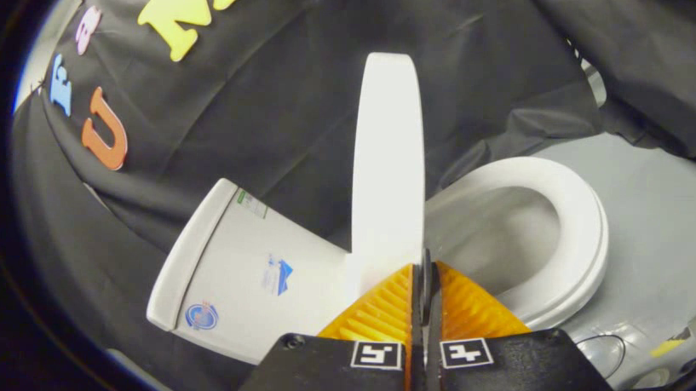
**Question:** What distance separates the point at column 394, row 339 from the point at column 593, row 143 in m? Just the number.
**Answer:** 1.115

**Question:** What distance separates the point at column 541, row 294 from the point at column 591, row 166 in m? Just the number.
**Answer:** 0.765

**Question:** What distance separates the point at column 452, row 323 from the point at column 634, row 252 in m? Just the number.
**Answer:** 0.716

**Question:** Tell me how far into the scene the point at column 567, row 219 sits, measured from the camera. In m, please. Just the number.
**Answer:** 0.277

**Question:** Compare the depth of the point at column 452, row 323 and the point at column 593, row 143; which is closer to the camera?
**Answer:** point at column 452, row 323

